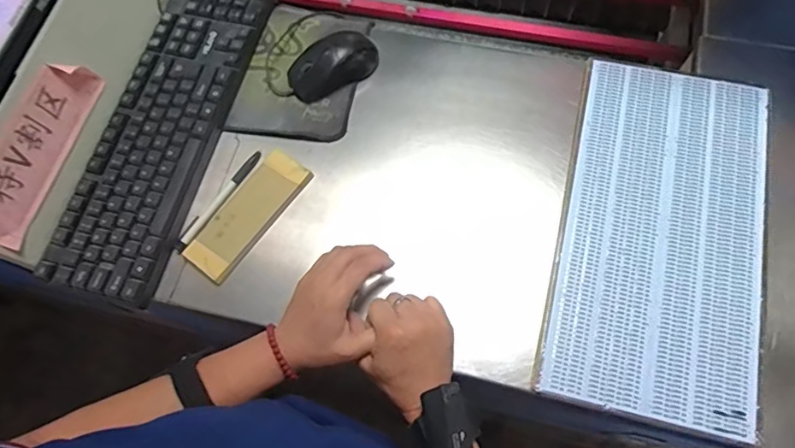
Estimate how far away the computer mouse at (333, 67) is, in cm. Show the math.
Edge pixels: (288, 84), (375, 44)
True size across the line of sight ~ 11.3 cm
Size in pixels = sqrt((375 - 288)**2 + (84 - 44)**2) = 96 px
Focal length ~ 550 px
Depth = focal length * true size / size in pixels = 550 * 11.3 / 96 = 64.7 cm
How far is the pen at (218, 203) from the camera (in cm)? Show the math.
Edge pixels: (260, 151), (176, 250)
True size across the line of sight ~ 14.3 cm
Size in pixels = sqrt((260 - 176)**2 + (250 - 151)**2) = 130 px
Depth = focal length * true size / size in pixels = 550 * 14.3 / 130 = 60.5 cm
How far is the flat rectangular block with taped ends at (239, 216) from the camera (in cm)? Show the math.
Edge pixels: (295, 159), (199, 271)
True size across the line of sight ~ 15.9 cm
Size in pixels = sqrt((295 - 199)**2 + (271 - 159)**2) = 148 px
Depth = focal length * true size / size in pixels = 550 * 15.9 / 148 = 59.1 cm
